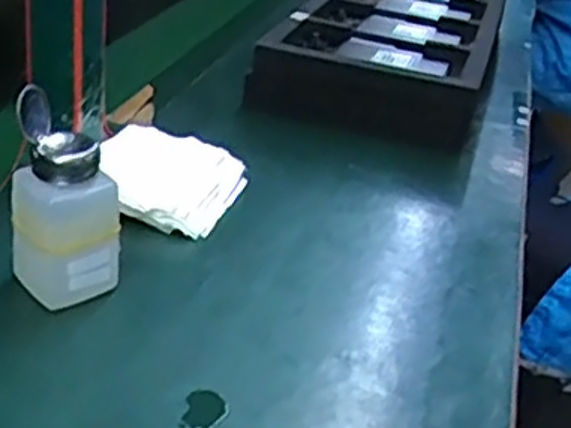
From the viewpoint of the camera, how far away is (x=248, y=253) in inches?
23.71

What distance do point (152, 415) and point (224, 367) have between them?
5.3 centimetres

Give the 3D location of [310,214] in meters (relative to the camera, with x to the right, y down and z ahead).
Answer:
(0.020, 0.000, 0.658)

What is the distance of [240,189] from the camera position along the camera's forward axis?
2.228ft

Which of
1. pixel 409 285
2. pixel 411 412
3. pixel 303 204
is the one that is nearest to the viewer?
pixel 411 412

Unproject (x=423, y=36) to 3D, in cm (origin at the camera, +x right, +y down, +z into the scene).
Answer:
(14.8, -19.0, 91.1)

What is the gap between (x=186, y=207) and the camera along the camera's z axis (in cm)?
61.7

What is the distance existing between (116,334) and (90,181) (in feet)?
0.306

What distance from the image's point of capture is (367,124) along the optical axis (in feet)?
2.624

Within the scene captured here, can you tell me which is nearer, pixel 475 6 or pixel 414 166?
pixel 414 166

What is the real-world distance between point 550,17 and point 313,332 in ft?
4.195

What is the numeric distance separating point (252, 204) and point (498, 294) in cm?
19.6

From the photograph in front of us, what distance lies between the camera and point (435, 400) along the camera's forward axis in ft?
1.625

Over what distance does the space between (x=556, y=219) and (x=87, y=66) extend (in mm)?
611

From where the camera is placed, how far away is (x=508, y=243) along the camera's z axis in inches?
25.97

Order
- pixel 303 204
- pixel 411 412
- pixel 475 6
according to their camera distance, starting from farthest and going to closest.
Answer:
pixel 475 6, pixel 303 204, pixel 411 412

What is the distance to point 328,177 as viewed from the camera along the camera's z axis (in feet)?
2.374

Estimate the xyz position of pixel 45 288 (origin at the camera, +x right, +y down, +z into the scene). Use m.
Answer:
(-0.146, 0.045, 0.525)

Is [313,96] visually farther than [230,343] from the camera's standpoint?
Yes

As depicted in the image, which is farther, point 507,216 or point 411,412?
point 507,216

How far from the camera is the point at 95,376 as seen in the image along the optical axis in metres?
0.486

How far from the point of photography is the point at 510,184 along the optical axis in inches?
29.85

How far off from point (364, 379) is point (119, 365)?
143 millimetres
